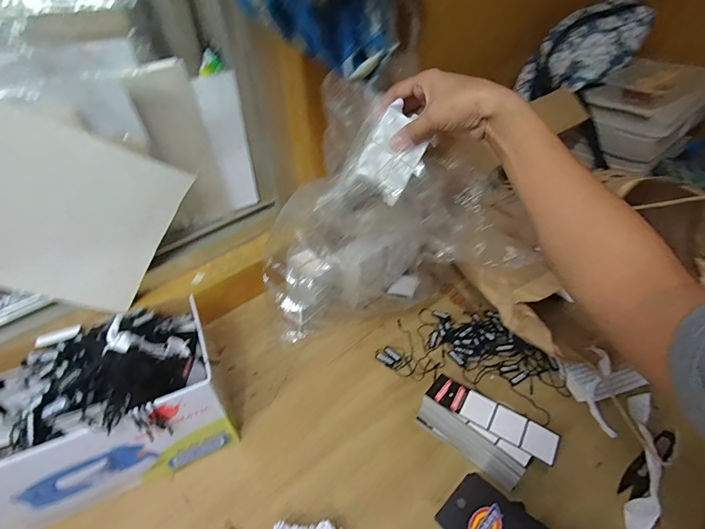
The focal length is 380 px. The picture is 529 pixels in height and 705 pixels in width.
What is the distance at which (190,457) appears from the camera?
42.3cm

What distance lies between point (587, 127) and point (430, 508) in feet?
2.382

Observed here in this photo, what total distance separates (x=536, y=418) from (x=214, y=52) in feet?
1.964

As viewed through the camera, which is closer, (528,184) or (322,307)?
(528,184)

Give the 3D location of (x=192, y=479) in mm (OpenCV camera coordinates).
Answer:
(-175, 236, 422)

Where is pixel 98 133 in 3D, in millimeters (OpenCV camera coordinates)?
(-265, -137, 401)

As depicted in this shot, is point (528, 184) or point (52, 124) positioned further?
point (52, 124)

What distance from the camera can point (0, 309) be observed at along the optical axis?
0.458 metres

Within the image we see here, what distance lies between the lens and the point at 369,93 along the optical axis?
0.315 m

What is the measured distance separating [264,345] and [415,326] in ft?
0.726

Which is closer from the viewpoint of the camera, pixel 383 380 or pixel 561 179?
pixel 561 179

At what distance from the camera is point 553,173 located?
32.0 cm

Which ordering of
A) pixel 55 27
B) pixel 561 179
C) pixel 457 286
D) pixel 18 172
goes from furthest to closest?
1. pixel 457 286
2. pixel 18 172
3. pixel 55 27
4. pixel 561 179

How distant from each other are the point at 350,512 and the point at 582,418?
0.960 ft

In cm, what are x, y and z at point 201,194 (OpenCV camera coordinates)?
(-20.9, -9.7, 53.1)

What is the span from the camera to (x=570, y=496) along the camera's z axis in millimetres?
401

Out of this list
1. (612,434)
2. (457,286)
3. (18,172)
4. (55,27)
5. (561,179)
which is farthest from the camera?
(457,286)

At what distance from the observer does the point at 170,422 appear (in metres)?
0.367

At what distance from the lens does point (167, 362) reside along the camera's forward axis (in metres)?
0.362

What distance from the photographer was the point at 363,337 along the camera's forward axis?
545mm

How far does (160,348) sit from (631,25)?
36.62 inches

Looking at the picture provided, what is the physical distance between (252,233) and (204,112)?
191mm

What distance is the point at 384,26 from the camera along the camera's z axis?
1.055 ft
